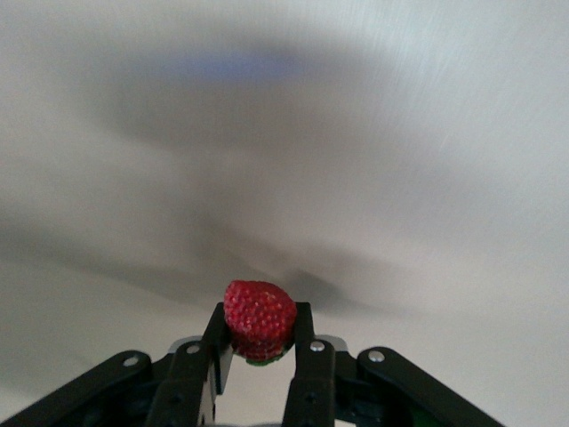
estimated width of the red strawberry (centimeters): 2.5
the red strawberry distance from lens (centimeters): 12.9
